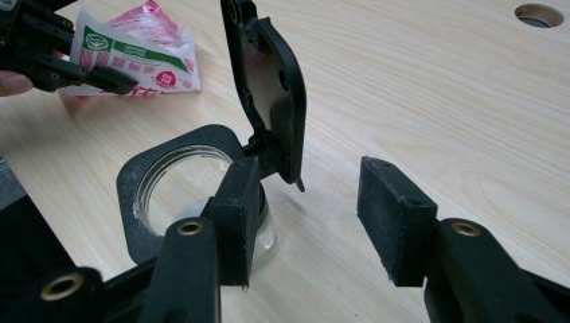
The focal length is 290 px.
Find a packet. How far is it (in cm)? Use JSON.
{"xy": [141, 45], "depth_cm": 26.6}
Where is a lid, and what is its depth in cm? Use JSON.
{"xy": [268, 77], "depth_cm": 11.2}
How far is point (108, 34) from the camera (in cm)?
24.9
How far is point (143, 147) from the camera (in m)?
0.28
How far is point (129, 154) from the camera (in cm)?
27.9
